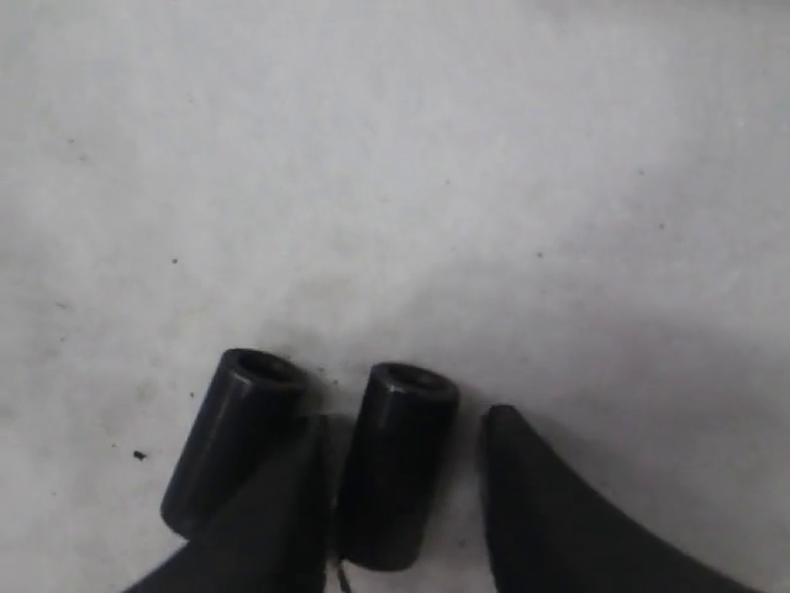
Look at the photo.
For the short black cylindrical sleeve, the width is 0.018 m.
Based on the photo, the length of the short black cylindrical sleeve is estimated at 0.039 m.
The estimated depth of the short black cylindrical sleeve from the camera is 0.114 m.
